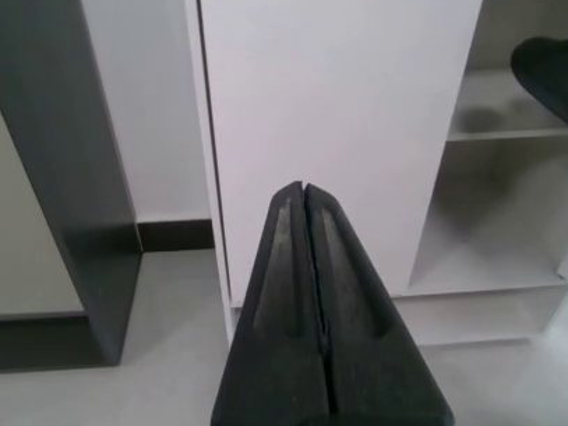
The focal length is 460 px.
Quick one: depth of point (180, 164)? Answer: 23.8 inches.
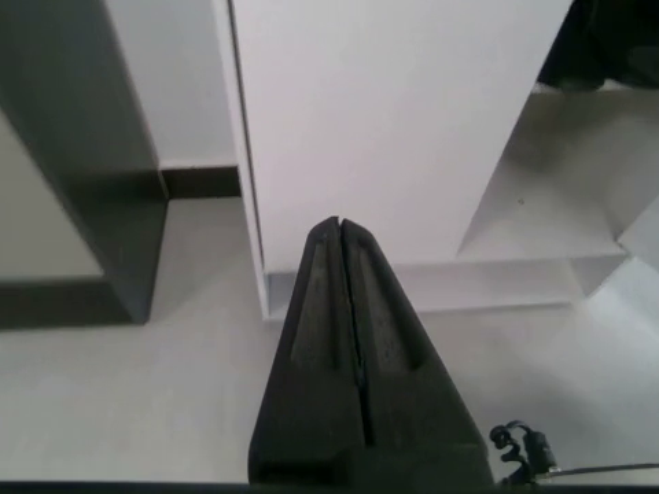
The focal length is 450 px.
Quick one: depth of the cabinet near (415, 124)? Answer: 12.0 inches.
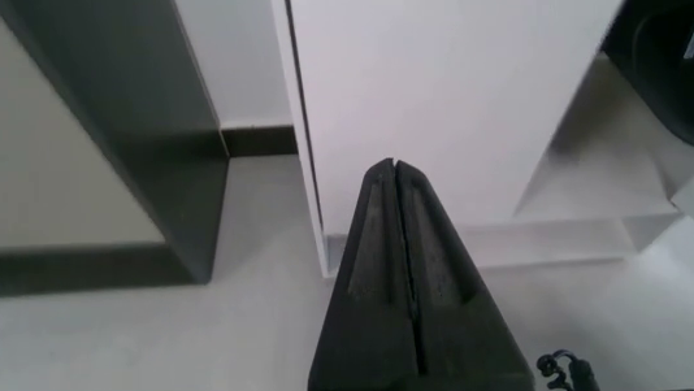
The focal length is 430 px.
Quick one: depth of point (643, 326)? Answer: 18.2 inches.
